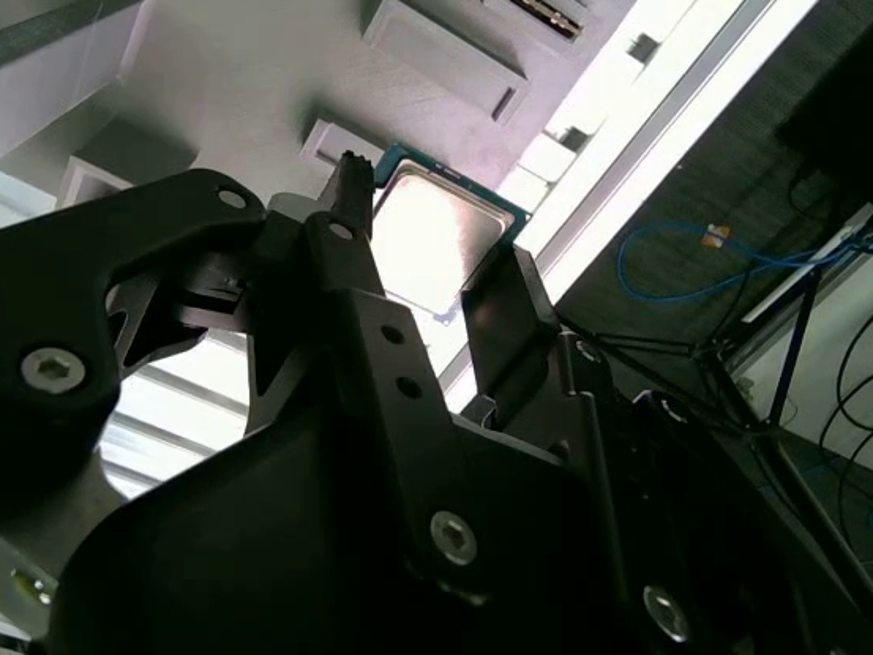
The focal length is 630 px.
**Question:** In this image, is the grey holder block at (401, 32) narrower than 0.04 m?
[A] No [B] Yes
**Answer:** B

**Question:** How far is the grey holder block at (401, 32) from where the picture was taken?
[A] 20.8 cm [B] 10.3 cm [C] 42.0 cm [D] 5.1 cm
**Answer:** A

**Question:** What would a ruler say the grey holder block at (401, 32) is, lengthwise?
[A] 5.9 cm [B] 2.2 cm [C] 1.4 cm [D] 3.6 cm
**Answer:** A

